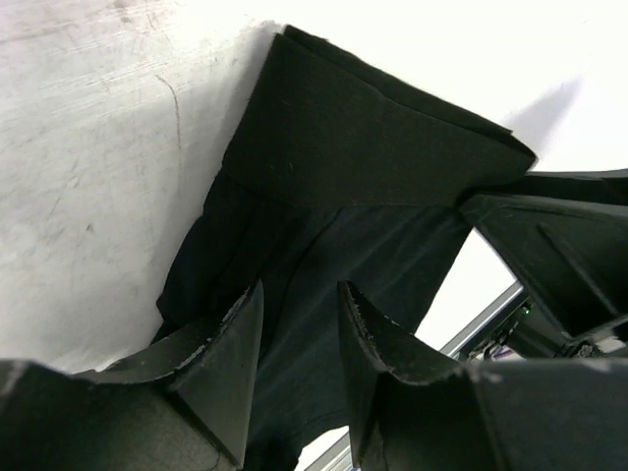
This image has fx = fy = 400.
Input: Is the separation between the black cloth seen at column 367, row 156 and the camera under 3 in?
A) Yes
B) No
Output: B
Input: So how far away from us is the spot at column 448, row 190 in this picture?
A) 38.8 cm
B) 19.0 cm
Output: B
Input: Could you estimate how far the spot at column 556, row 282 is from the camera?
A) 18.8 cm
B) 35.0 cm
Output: A
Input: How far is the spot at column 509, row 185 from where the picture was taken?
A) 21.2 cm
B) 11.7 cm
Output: A
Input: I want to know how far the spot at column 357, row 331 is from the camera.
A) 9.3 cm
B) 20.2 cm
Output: A
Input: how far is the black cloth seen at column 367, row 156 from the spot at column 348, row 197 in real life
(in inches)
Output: 0.7 in
